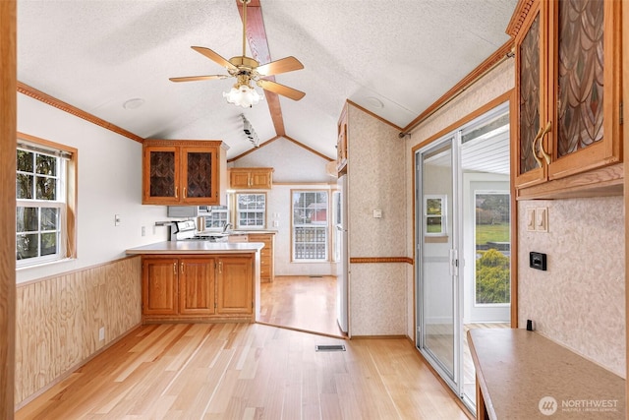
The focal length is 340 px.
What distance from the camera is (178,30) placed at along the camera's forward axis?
267cm

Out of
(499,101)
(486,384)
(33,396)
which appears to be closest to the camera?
(486,384)

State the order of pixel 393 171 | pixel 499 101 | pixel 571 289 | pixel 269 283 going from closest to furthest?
pixel 571 289
pixel 499 101
pixel 393 171
pixel 269 283

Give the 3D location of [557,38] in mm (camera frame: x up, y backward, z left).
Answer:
(511, -1017, -727)

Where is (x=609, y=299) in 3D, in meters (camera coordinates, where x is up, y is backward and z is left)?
(-0.32, -1.21, -1.05)

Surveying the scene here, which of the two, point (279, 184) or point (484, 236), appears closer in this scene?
point (484, 236)

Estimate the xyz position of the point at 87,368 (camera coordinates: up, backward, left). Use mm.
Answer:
(-1442, -3102, 2064)

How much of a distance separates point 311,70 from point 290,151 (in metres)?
4.35

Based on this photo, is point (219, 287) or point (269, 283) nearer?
point (219, 287)

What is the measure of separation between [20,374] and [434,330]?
10.8 ft

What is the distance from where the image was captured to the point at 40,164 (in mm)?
2818

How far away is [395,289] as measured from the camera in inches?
149

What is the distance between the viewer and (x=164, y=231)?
17.6 feet

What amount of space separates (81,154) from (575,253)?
3804 millimetres

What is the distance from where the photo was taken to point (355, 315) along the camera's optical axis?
375 centimetres

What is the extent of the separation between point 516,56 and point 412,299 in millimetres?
2723

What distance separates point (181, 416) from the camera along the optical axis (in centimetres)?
235

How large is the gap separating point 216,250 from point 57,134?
2.04 m

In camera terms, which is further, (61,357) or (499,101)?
(61,357)

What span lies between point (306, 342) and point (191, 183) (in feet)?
8.64

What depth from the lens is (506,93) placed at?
196 centimetres

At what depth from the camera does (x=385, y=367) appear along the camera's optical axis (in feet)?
10.2

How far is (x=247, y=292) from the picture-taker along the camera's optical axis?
4.37 metres
